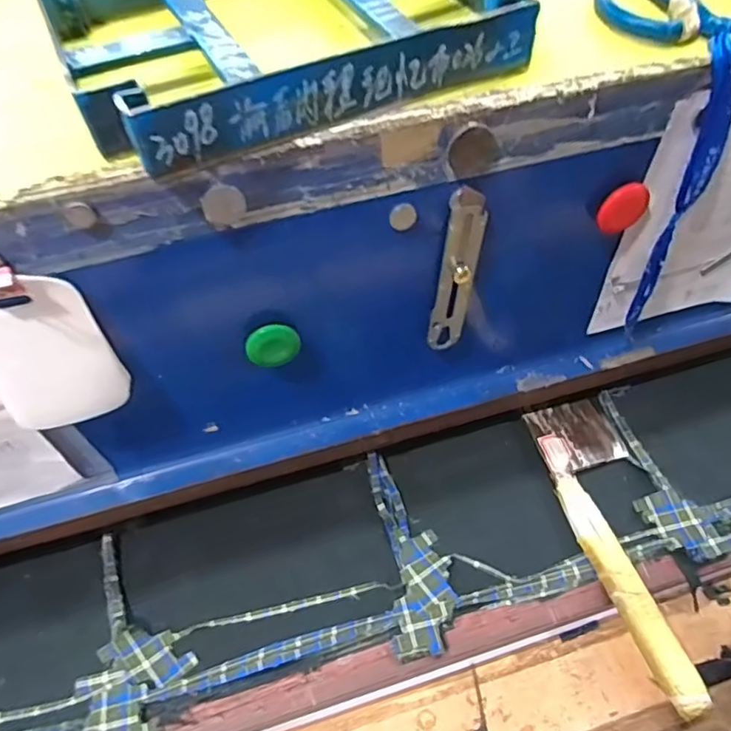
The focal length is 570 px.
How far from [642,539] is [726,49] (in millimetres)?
379

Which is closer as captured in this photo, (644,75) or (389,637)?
(644,75)

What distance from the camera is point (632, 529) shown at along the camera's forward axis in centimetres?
51.0

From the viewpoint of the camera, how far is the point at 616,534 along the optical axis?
20.02 inches

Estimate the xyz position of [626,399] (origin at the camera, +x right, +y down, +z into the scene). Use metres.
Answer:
(0.322, 0.046, 0.682)

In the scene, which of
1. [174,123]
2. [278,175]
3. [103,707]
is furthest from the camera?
[103,707]

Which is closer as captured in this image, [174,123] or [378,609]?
[174,123]

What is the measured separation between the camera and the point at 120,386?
0.41 metres

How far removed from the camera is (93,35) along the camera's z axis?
0.42 meters

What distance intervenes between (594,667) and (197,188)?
48.7cm

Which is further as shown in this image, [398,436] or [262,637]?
[398,436]

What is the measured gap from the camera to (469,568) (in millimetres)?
492

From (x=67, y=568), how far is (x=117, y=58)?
0.43 metres

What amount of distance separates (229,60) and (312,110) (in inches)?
2.15

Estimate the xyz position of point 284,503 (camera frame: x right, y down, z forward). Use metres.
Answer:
(-0.081, 0.145, 0.568)

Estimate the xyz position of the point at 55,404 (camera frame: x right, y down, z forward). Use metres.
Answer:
(-0.211, 0.031, 0.398)

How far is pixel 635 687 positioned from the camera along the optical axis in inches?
17.80

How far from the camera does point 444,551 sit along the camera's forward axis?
51.0cm

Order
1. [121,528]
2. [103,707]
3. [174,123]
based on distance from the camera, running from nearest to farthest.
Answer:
[174,123] → [103,707] → [121,528]

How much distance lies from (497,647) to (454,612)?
0.05 m

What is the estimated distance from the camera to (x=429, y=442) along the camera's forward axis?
23.04 inches

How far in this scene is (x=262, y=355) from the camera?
423 millimetres

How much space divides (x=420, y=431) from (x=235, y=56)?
1.083ft
